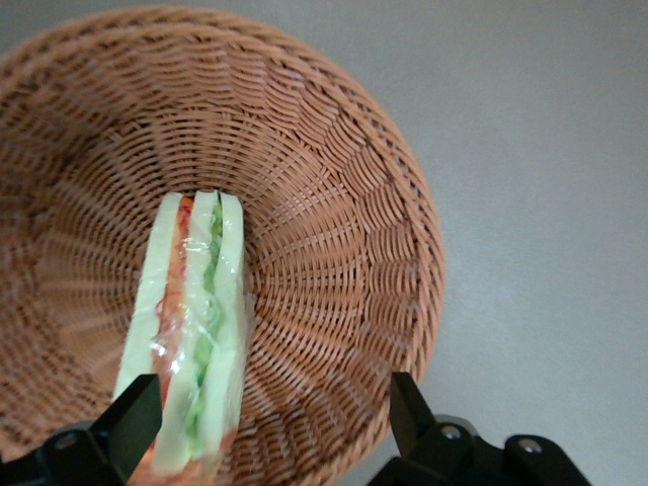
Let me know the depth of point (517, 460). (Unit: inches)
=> 3.6 in
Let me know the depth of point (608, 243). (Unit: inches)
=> 10.8 in
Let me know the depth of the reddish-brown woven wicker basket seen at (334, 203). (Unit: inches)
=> 10.0 in
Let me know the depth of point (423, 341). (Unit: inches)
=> 9.0 in
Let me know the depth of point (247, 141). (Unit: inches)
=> 9.7 in
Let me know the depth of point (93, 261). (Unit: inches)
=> 9.9 in
